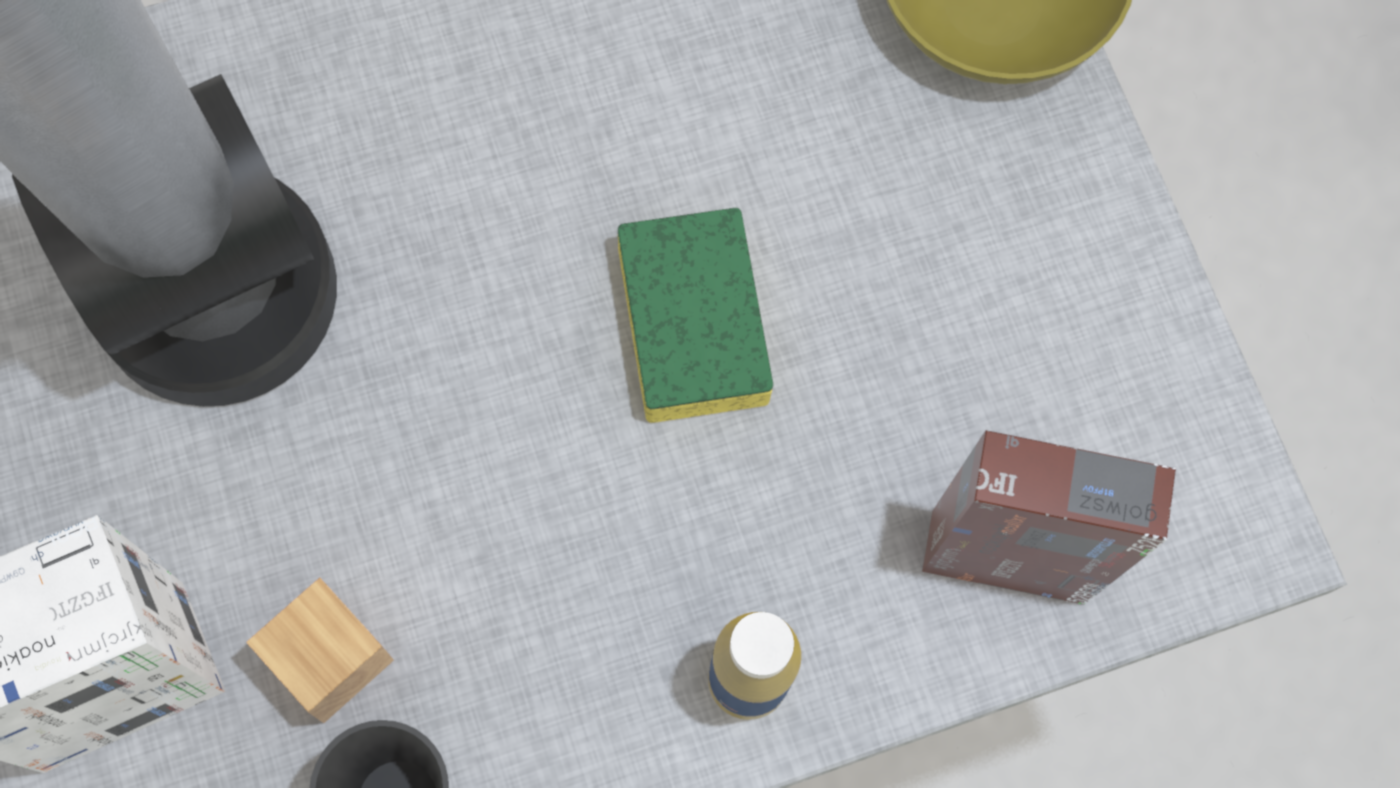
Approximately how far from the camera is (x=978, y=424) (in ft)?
3.434

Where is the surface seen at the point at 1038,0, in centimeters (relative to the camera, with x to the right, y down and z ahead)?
(20.6, -24.0, 112.2)

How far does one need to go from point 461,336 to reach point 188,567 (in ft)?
0.649

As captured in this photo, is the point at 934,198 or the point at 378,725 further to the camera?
the point at 934,198

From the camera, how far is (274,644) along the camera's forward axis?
3.116 feet

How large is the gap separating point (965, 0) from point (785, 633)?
0.442 metres

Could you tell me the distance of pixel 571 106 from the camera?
43.17 inches

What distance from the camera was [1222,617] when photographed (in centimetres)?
101.9

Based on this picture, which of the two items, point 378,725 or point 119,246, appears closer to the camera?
point 119,246

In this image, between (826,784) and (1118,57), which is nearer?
(826,784)

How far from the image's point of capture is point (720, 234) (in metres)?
1.039

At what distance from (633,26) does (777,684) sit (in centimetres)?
42.7

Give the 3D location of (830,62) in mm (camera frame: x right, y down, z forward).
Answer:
(79, -200, 1110)

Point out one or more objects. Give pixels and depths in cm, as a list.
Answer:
- box (92,646): 83.1 cm

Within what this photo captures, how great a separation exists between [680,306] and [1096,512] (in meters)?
0.278

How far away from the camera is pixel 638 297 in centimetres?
102.7

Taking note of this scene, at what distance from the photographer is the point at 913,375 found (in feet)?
3.458

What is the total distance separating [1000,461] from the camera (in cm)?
86.4
